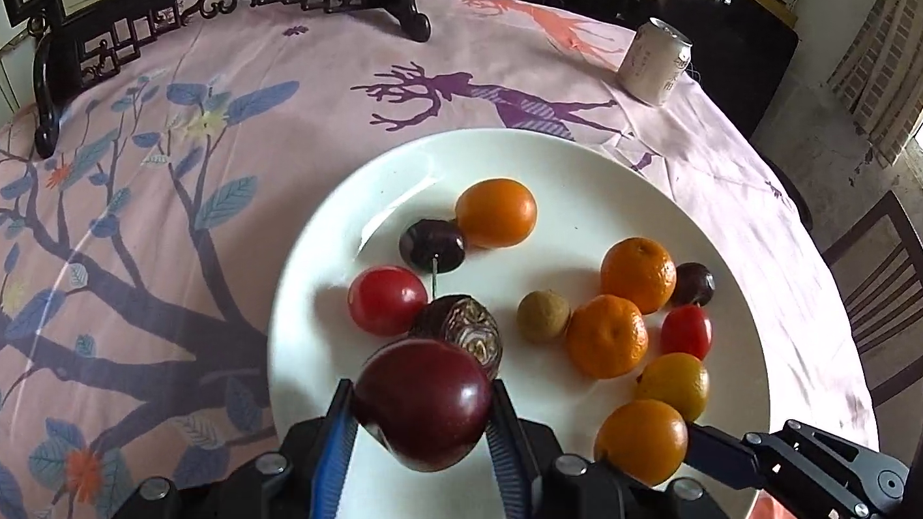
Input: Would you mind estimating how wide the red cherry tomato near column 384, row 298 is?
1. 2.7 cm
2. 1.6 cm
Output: 1.
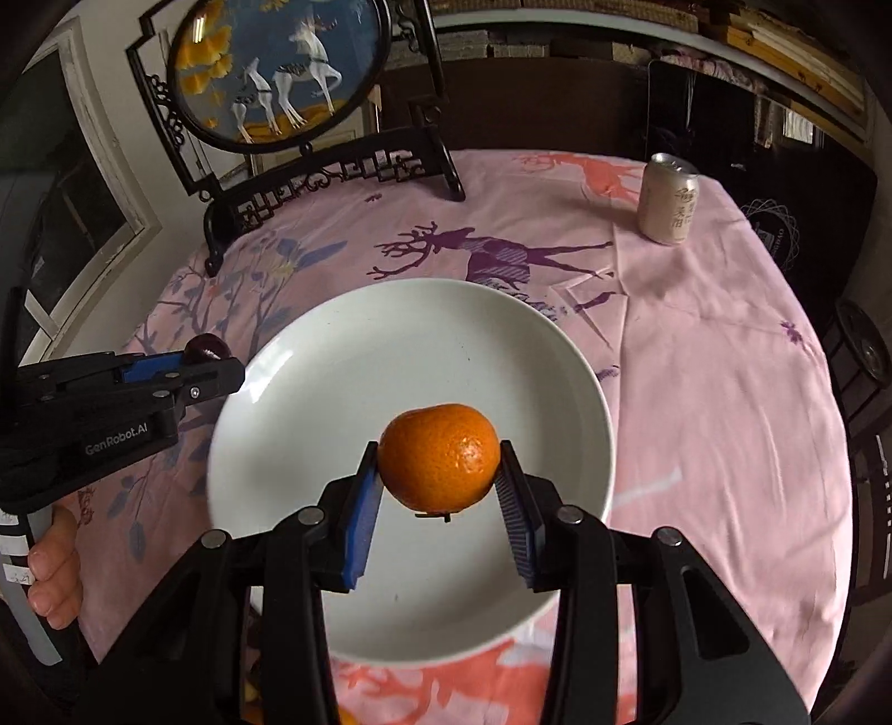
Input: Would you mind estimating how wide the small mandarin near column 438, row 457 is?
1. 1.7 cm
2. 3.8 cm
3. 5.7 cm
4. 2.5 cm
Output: 2.
